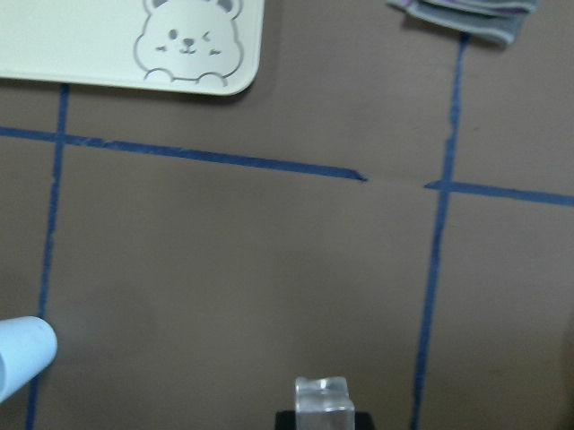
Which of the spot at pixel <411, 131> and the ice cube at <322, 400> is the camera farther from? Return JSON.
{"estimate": "spot at pixel <411, 131>"}
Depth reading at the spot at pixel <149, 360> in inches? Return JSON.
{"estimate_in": 17.0}
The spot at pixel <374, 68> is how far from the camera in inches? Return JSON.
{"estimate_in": 15.8}
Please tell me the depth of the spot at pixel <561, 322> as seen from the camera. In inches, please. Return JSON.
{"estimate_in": 15.3}
